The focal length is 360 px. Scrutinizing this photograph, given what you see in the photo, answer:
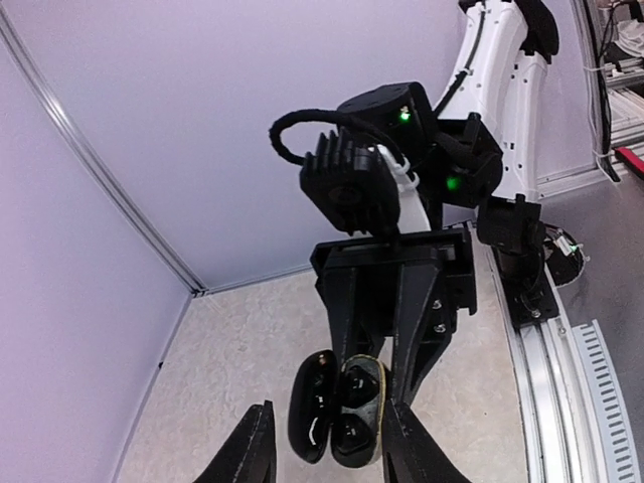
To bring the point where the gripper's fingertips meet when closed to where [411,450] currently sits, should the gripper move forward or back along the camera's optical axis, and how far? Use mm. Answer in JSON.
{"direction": "back", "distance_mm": 28}

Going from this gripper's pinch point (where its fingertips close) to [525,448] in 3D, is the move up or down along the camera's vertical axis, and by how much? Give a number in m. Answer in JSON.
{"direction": "down", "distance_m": 0.183}

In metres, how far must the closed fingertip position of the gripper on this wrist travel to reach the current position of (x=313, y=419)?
0.055

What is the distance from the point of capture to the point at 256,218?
2.534ft

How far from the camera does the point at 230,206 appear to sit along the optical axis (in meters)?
0.762

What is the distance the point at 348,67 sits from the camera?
1.773ft

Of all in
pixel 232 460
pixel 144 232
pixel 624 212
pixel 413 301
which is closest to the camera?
pixel 232 460

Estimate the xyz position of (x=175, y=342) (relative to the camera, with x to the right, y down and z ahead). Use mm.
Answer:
(-346, 235, 764)

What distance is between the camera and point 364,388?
14.7 cm

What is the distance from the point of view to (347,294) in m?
0.191

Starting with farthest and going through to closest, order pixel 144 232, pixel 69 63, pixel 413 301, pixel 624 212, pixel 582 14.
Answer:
pixel 144 232 → pixel 69 63 → pixel 624 212 → pixel 582 14 → pixel 413 301

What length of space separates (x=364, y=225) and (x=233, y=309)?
0.640 metres

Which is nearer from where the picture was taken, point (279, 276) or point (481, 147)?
point (481, 147)

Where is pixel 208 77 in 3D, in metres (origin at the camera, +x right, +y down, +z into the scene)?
(-0.208, -0.298, 0.578)

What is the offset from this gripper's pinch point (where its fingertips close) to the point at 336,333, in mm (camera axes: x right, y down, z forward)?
(6, -3, 86)

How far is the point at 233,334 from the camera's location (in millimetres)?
697

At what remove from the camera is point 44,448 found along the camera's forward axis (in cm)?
43.3

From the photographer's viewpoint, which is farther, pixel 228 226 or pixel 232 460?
pixel 228 226

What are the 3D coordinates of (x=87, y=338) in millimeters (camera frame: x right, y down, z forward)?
(-489, 200, 607)

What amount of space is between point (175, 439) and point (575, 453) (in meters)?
0.622

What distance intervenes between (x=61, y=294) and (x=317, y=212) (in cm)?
56.6

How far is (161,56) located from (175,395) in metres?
0.659

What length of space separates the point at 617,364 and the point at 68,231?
97.3cm

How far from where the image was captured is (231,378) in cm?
60.2

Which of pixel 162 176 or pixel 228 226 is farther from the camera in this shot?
pixel 228 226

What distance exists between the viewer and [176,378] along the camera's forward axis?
0.667m

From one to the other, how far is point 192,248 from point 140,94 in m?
0.403
